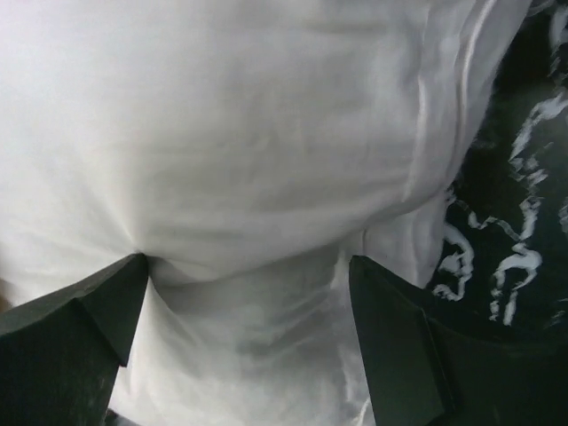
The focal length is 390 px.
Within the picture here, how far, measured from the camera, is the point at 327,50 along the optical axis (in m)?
0.123

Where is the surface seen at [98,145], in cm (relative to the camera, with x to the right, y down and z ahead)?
(-6.8, -2.5, 13.8)

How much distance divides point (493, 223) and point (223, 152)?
0.653 feet

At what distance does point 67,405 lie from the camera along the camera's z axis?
0.086 metres

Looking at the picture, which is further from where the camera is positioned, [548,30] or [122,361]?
[548,30]

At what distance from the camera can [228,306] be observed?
0.498 ft

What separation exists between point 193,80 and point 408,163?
3.06 inches

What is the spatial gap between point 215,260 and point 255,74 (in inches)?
2.68

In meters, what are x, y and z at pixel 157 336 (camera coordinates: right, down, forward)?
(-0.053, 0.052, 0.159)

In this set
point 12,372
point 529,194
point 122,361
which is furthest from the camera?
point 529,194

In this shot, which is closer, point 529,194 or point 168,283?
point 168,283

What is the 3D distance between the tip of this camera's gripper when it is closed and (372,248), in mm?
49

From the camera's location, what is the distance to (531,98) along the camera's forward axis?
20.7 centimetres

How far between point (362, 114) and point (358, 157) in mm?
14

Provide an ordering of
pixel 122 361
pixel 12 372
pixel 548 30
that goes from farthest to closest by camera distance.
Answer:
pixel 548 30 → pixel 122 361 → pixel 12 372

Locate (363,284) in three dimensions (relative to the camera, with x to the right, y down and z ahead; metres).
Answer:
(0.026, 0.024, 0.129)

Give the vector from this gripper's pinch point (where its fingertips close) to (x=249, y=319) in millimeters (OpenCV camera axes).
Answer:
(1, 23, 4)

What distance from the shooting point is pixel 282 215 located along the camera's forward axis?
14.0 cm

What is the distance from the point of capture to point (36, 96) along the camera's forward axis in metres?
0.139

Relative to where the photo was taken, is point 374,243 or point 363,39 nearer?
point 363,39

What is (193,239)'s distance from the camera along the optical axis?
0.470ft

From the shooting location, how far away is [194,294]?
0.152 m

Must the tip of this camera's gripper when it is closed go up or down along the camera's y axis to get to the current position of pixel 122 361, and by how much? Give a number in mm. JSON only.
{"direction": "down", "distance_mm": 29}

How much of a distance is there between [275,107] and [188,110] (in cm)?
2.9

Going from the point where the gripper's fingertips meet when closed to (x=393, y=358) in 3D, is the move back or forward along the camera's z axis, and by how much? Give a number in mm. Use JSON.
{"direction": "back", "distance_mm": 47}

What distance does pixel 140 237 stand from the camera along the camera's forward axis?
145mm
